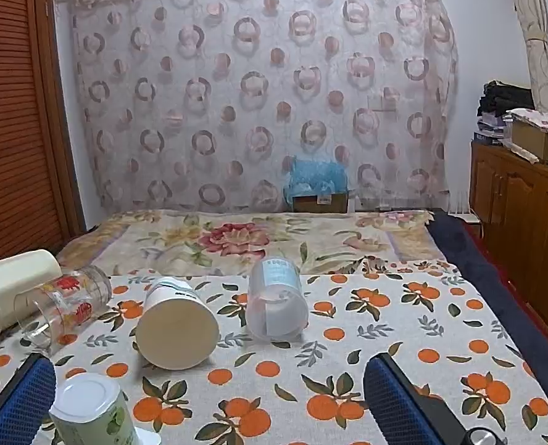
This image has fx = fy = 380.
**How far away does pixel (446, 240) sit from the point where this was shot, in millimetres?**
1264 millimetres

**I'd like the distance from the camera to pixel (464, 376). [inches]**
11.2 inches

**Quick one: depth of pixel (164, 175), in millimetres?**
2299 millimetres

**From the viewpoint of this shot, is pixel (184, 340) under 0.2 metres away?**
no

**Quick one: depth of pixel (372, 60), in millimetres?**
2008 millimetres

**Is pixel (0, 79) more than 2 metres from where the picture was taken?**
no

